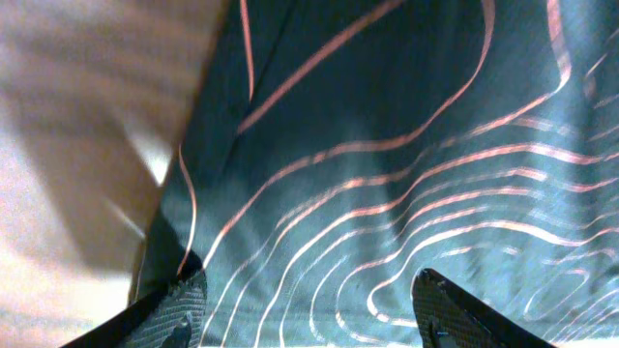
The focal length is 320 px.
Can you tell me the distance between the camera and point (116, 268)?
0.285ft

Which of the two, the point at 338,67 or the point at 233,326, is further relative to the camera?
the point at 233,326

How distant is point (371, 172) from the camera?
9.7cm

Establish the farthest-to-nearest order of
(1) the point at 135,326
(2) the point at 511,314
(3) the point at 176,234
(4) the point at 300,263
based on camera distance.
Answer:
1. (2) the point at 511,314
2. (4) the point at 300,263
3. (3) the point at 176,234
4. (1) the point at 135,326

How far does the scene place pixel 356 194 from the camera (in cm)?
9.9

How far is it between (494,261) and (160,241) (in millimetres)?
141

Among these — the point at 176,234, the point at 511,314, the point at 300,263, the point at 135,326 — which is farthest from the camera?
the point at 511,314

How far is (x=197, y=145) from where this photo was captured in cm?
7.7

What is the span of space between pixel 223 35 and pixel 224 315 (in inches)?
3.51

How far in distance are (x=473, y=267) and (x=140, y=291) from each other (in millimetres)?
133

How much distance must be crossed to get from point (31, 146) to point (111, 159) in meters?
0.015

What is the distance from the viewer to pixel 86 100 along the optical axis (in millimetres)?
65

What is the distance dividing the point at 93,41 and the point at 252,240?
6.3 centimetres

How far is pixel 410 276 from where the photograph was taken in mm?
130

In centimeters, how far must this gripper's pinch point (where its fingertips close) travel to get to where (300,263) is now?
1.2

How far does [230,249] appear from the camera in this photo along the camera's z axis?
9.5cm

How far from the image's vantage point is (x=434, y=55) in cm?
8.4

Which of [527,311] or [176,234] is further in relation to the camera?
[527,311]

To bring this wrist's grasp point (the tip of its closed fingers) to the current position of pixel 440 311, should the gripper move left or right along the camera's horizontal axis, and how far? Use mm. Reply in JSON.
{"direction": "right", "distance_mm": 34}

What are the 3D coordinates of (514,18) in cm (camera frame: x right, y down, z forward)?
(5.6, -4.3, 8.7)

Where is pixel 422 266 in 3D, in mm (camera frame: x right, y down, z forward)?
(45, 38, 129)

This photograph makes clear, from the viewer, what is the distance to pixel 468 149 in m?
0.105

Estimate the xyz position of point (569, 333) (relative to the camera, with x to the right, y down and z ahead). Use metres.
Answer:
(0.175, 0.108, 0.212)

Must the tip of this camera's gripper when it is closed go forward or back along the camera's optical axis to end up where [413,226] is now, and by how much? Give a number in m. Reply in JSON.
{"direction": "forward", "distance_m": 0.020}

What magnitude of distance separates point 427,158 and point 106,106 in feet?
0.292

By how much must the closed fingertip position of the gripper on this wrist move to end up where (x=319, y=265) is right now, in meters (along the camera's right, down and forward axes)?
(0.004, -0.002, 0.015)

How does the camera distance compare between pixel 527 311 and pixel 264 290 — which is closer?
pixel 264 290
